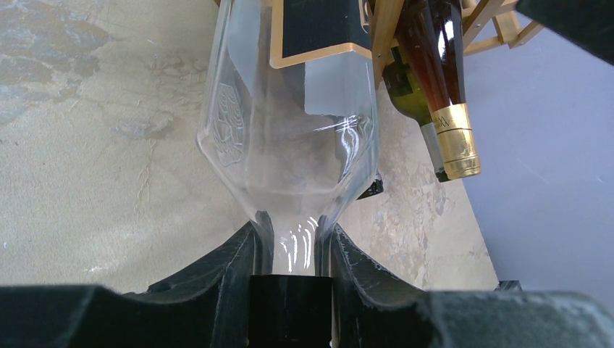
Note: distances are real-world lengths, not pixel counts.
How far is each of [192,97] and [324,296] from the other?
23.3 centimetres

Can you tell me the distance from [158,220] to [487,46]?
45.6 cm

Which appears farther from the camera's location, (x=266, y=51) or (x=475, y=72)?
(x=475, y=72)

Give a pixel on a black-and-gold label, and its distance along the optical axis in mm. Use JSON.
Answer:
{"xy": [324, 27], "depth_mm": 111}

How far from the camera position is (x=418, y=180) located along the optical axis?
46.6 centimetres

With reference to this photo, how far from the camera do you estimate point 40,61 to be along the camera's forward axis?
21.3 cm

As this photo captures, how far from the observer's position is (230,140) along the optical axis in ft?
0.363

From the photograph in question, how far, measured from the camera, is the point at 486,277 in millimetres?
525

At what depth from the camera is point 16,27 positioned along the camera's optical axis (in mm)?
210

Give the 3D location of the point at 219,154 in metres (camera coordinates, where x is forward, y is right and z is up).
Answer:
(0.111, -0.032, 0.008)

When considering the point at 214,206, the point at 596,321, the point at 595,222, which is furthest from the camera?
the point at 595,222

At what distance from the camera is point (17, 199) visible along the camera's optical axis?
0.189 m

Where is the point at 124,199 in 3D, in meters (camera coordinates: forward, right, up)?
(0.224, -0.135, -0.018)

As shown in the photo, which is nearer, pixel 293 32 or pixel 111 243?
pixel 293 32

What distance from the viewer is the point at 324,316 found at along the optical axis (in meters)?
0.101

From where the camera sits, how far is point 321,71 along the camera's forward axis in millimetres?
108

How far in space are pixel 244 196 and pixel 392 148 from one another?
0.367 metres

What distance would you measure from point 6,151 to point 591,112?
656 millimetres
